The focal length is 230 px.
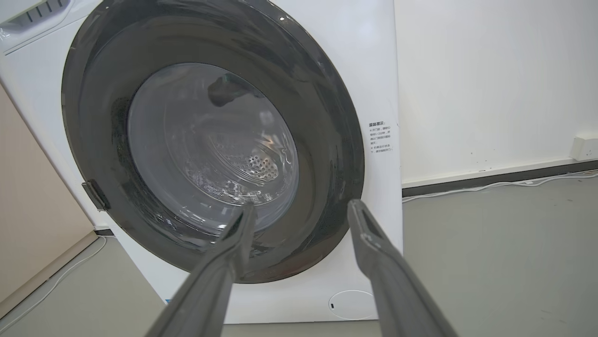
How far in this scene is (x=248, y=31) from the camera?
23.6 cm

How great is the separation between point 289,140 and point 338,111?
3.31 inches

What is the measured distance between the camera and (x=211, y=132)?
0.37m

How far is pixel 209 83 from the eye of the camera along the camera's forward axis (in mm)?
311

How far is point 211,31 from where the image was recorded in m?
0.24

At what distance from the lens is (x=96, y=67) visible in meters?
0.26

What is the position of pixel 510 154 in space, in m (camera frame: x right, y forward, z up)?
(0.672, 0.708, 0.050)

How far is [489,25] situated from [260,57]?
0.65 meters

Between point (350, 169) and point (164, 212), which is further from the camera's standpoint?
point (164, 212)

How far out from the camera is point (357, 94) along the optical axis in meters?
0.29

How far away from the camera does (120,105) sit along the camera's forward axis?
0.30m

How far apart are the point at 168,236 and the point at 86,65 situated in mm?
303

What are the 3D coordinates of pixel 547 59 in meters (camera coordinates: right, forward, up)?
(0.658, 0.569, 0.293)

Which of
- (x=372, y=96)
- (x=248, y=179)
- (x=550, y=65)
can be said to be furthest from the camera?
(x=550, y=65)

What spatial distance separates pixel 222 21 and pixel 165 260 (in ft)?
1.42

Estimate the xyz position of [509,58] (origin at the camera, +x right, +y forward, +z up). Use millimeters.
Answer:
(560, 583, 297)

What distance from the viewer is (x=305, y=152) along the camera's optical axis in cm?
30.1

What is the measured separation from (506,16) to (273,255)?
30.70 inches

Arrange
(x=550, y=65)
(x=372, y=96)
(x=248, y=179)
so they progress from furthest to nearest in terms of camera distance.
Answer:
(x=550, y=65), (x=248, y=179), (x=372, y=96)

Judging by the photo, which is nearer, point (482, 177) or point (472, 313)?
point (472, 313)

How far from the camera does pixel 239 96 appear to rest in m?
0.32

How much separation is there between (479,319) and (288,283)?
401mm

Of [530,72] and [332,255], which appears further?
[530,72]
